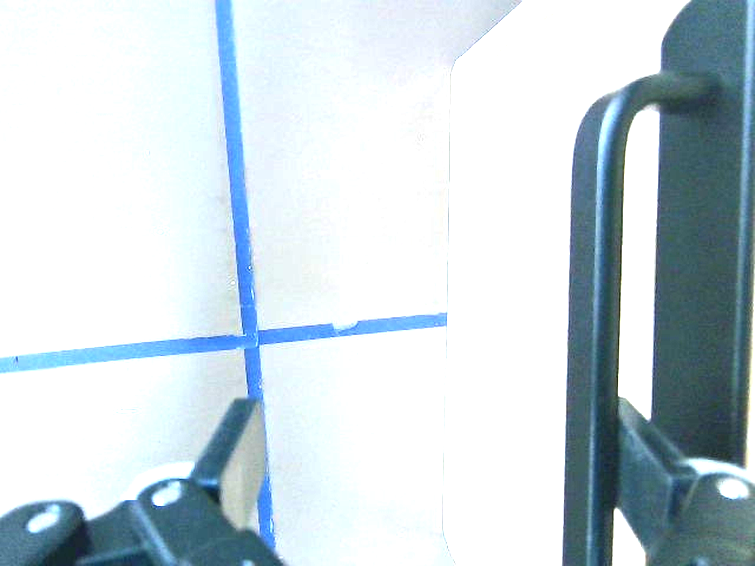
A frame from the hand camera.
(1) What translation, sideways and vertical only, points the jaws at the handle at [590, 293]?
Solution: right: 3.7 centimetres and up: 4.1 centimetres
